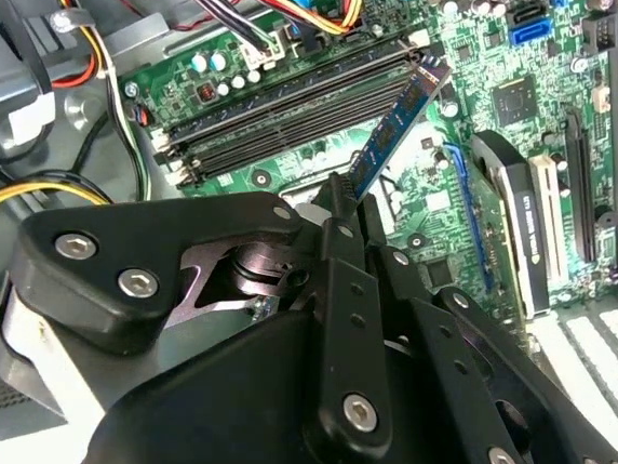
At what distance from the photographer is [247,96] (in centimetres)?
22.5

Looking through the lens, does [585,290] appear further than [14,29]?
Yes

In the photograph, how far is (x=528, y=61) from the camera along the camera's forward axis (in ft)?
0.708

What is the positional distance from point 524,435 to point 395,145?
10.0 cm

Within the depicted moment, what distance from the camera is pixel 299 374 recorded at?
0.249ft

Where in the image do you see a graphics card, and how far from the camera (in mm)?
(523, 241), 190 mm

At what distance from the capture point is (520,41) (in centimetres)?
20.6

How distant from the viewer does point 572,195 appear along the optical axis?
0.245 metres

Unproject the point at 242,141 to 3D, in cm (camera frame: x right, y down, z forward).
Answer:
(-3.7, -5.1, 24.1)

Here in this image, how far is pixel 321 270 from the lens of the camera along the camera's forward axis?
4.02 inches

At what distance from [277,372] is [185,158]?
0.192 m

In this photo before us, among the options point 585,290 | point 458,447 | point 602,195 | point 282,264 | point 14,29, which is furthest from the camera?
point 585,290

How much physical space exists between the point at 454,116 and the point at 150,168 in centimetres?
18.3

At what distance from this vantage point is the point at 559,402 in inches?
3.73

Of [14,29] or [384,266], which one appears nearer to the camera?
[384,266]

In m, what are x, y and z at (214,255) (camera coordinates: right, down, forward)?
(-0.022, 0.005, 0.100)

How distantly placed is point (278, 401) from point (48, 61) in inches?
7.58

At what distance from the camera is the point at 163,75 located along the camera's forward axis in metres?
0.228
